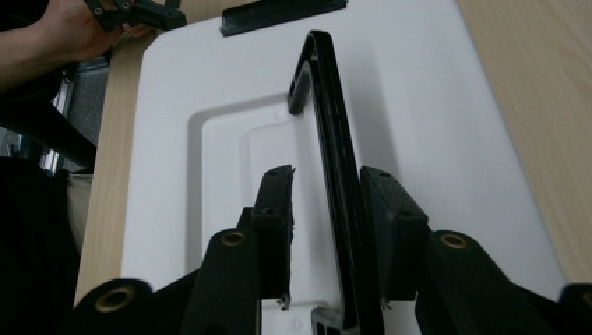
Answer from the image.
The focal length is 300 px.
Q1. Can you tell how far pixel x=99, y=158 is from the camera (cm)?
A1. 34.2cm

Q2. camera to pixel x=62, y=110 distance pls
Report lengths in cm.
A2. 124.0cm

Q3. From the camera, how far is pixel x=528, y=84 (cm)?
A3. 27.1cm

